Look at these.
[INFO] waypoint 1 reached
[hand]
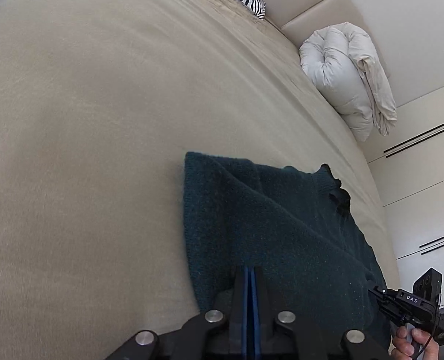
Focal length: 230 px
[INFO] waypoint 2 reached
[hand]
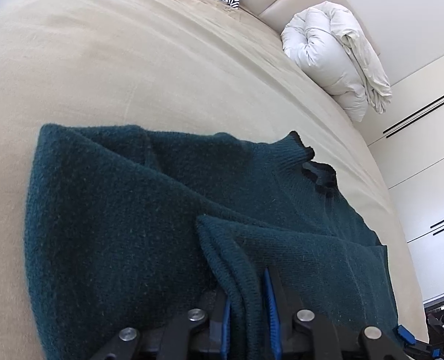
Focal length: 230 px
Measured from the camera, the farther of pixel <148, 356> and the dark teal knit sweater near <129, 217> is the dark teal knit sweater near <129, 217>.
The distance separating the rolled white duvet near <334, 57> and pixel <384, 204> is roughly 70.1 cm.
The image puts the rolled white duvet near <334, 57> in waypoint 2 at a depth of 83.9 cm.
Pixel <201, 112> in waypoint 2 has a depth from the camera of 18.0 cm.
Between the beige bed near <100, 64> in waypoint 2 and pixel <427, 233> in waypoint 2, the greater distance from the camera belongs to pixel <427, 233> in waypoint 2.
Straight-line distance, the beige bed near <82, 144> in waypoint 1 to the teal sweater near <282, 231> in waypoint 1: 13.8 cm.
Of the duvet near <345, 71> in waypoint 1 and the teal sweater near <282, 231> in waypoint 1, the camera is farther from the duvet.
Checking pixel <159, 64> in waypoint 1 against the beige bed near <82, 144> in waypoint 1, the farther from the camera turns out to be pixel <159, 64> in waypoint 1.
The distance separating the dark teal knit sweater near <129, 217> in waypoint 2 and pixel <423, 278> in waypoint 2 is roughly 191.4 cm.
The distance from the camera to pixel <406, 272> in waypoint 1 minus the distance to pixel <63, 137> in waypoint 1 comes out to 112.9 cm.
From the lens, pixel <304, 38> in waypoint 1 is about 128.0 cm away.
